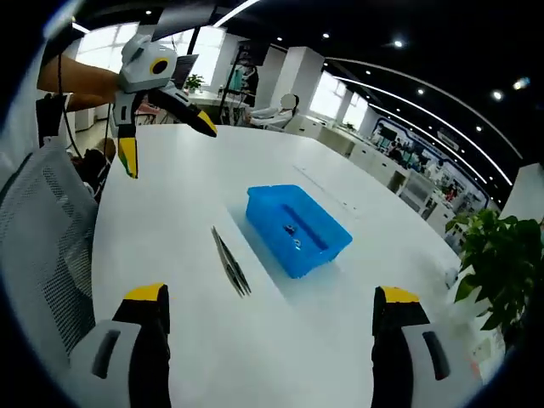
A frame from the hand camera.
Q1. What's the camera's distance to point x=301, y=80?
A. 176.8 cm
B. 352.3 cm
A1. B

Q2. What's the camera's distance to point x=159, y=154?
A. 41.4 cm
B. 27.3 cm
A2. A

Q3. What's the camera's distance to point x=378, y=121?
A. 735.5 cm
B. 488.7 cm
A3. B

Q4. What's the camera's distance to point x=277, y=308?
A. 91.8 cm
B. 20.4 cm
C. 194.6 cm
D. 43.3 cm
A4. B

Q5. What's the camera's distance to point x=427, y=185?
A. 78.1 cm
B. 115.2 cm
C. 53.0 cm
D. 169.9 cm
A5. D

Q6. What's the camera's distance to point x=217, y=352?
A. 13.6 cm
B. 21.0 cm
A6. A

